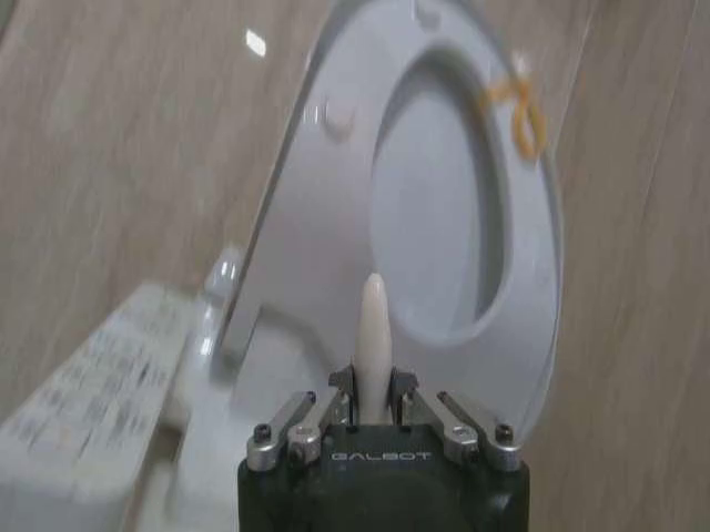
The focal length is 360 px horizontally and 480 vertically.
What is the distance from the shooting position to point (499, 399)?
433 millimetres

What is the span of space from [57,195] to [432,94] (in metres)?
0.56

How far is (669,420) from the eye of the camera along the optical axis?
548 mm

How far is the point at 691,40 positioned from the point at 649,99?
0.313 feet

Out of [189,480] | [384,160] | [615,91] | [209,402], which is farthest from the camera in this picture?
[615,91]

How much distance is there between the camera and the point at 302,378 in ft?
1.19

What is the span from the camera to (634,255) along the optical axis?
67.0 centimetres

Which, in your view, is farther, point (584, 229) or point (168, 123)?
point (584, 229)

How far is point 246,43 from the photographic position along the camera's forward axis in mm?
636

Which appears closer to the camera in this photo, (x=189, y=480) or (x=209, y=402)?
(x=189, y=480)

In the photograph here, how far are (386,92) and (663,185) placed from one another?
1.970ft

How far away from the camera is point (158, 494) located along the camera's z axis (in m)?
0.26

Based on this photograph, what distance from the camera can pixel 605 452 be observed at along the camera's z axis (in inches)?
24.11

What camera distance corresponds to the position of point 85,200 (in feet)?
1.78

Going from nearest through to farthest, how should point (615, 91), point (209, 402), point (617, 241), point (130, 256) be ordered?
point (209, 402) < point (130, 256) < point (617, 241) < point (615, 91)

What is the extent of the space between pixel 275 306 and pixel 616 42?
96.5cm

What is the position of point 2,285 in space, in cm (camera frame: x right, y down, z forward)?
(-50.1, 1.1, 50.4)

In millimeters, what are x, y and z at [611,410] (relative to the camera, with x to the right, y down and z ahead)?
(440, 178, 622)

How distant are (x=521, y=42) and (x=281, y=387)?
858 millimetres

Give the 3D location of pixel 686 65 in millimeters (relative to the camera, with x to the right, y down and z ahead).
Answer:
(637, -306, 694)

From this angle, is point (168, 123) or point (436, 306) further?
point (168, 123)

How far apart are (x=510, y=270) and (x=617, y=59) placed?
2.288 feet

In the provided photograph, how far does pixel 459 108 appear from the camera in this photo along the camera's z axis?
50.6cm
